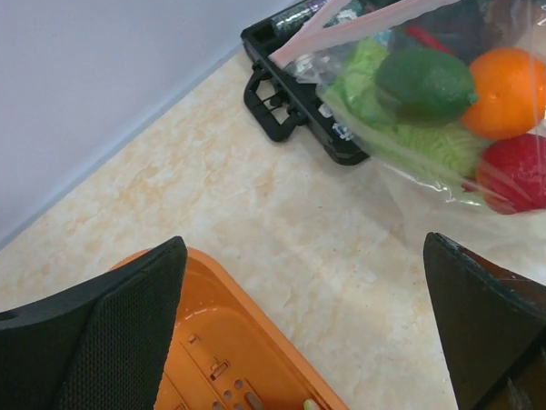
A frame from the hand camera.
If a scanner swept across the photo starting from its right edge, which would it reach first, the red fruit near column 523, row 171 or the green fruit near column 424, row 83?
The red fruit

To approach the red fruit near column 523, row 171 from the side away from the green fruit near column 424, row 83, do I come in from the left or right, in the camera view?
Right

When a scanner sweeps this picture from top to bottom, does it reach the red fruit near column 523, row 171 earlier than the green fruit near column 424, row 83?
No

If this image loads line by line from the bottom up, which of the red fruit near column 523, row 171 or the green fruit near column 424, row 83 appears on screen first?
The red fruit

